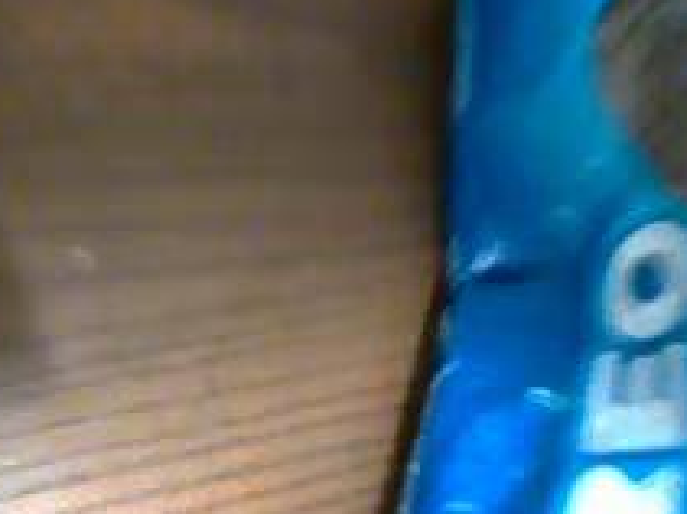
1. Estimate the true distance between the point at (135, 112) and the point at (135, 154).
about 0.5 cm
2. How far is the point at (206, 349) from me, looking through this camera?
about 14.1 cm
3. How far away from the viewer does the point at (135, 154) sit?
about 13.2 cm
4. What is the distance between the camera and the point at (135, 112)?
about 13.1 cm
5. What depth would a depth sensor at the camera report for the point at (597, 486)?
about 13.9 cm
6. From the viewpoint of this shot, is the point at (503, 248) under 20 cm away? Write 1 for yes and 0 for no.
1
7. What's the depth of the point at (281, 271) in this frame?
about 14.6 cm
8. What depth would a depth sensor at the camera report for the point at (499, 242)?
about 14.9 cm
